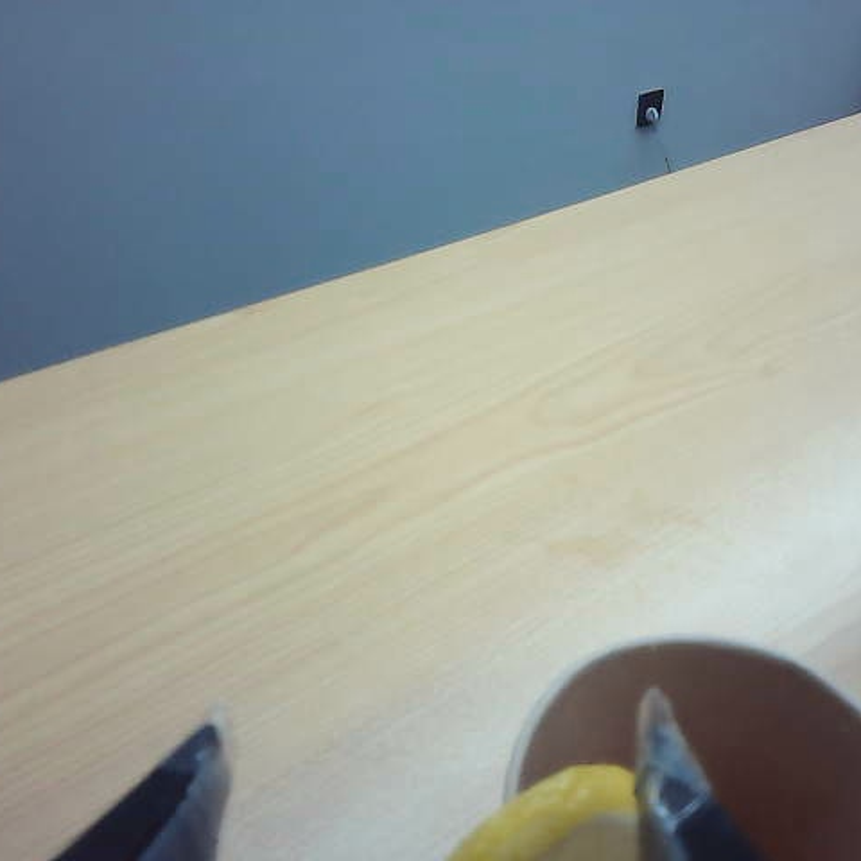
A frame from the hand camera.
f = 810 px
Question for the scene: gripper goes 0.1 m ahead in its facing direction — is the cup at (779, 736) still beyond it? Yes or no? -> no
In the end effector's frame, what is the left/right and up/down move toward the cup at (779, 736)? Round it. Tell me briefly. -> Go 7 cm to the right and 6 cm down.
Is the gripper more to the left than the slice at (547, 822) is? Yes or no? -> yes
